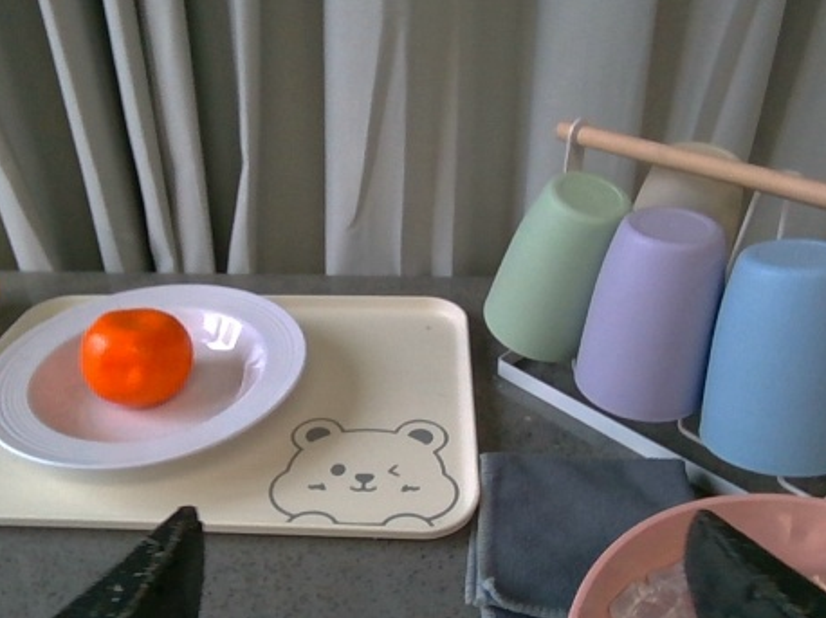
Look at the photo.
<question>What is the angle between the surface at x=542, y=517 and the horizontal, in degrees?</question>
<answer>4</answer>
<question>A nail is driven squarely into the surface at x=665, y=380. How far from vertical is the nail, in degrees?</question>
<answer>87</answer>
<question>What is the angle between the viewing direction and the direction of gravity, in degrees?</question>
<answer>61</answer>
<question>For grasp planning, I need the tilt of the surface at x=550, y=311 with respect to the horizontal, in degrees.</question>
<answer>86</answer>
